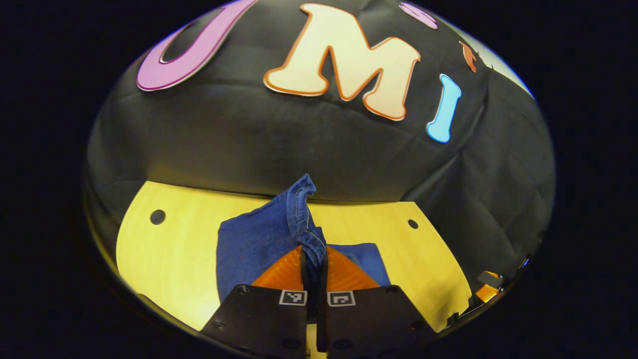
- sensor-to-pixel (380, 232) distance (centimetres): 44.5
- farther of pixel (332, 128) and pixel (402, 171): pixel (402, 171)
- range to pixel (217, 183) (centimetres): 34.3
- pixel (392, 215) camera range (centimetres): 53.2
- pixel (236, 98) camera distance (centimetres): 21.4
- pixel (302, 120) observed depth (centimetres): 28.1
- line length pixel (302, 120) to pixel (380, 232) (centimetres): 41.4
